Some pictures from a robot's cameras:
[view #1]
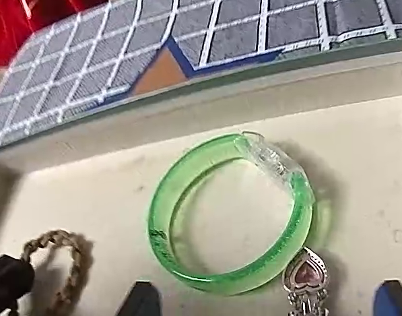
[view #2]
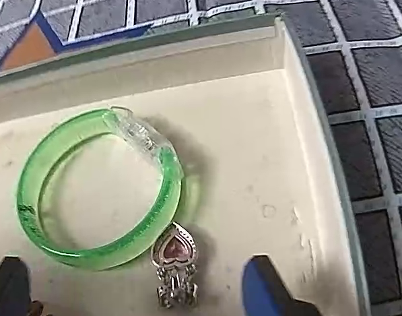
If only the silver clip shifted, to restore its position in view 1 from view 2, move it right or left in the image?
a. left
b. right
b
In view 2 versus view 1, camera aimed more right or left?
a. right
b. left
a
